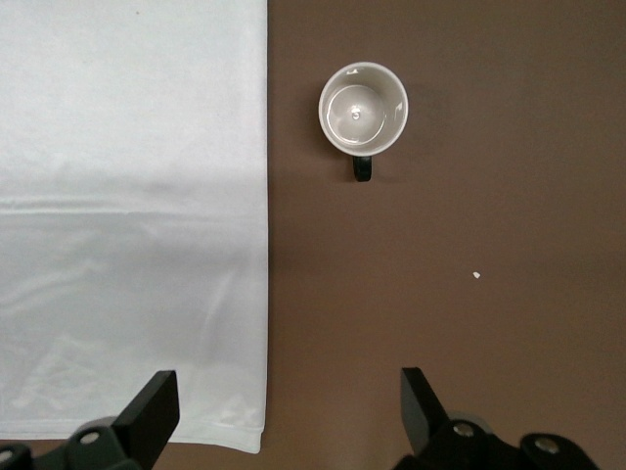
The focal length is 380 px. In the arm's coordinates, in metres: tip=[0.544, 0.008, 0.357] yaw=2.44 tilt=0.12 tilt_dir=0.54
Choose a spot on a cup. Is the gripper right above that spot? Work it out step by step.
Cup: pixel (364, 102)
Where the gripper would land: (315, 220)
Offset right in the image: about 0.065 m
Offset up in the image: about 0.151 m
Image right, in the arm's axes = (cos(yaw), sin(yaw)) = (cos(2.44), sin(2.44)) = (-0.764, 0.645)
Image up, in the arm's axes = (-sin(yaw), cos(yaw)) = (-0.645, -0.764)
Move = offset right * image right + offset up * image up = 0.065 * (-0.764, 0.645) + 0.151 * (-0.645, -0.764) = (-0.147, -0.073) m
New position = tip + move = (0.544, 0.008) + (-0.147, -0.073) = (0.397, -0.065) m
Length of the move = sqrt((-0.147)^2 + (-0.073)^2) = 0.164 m
Lined up (within 0.02 m)? 0.164 >= 0.02, so no
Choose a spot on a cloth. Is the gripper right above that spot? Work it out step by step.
Cloth: pixel (133, 117)
Where the gripper would land: (315, 220)
Offset right in the image: about -0.232 m
Offset up in the image: about 0.139 m
Image right, in the arm's axes = (cos(yaw), sin(yaw)) = (cos(2.44), sin(2.44)) = (-0.764, 0.645)
Image up, in the arm's axes = (-sin(yaw), cos(yaw)) = (-0.645, -0.764)
Move = offset right * image right + offset up * image up = -0.232 * (-0.764, 0.645) + 0.139 * (-0.645, -0.764) = (0.088, -0.256) m
New position = tip + move = (0.544, 0.008) + (0.088, -0.256) = (0.632, -0.248) m
Length of the move = sqrt(0.088^2 + (-0.256)^2) = 0.271 m
Lined up (within 0.02 m)? 0.271 >= 0.02, so no
